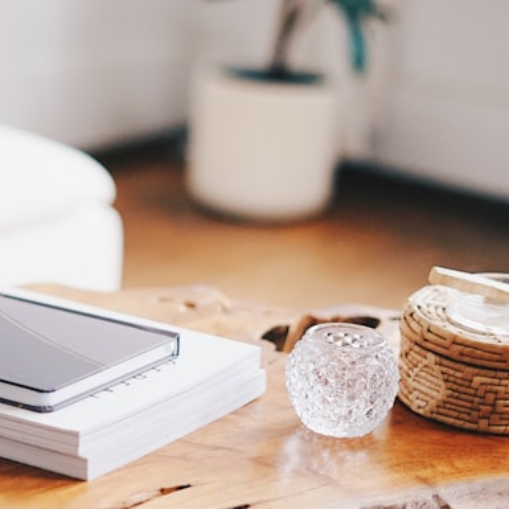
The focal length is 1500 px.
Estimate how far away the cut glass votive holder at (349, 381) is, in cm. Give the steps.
Endpoints: (342, 322), (342, 440)
Actual size: about 7.2 cm
Size in pixels = 440 - 322 = 118 px
Distance = focal length * actual size / size in pixels = 1500 * 7.2 / 118 = 91.5 cm
